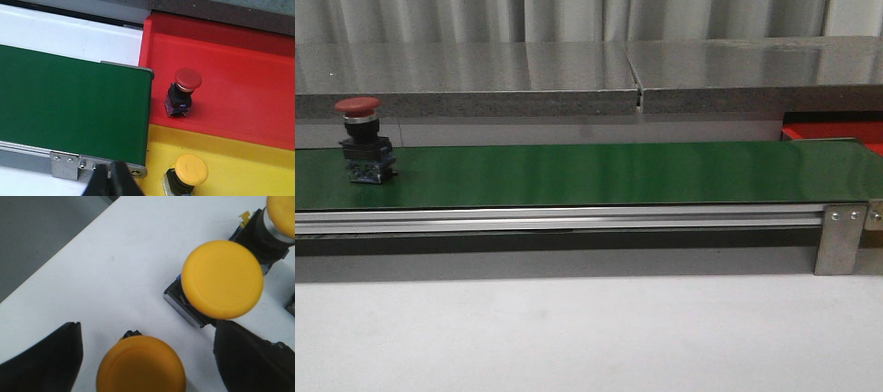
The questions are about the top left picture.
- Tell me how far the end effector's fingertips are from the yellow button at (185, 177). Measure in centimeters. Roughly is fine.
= 23
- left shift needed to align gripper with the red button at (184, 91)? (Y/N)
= N
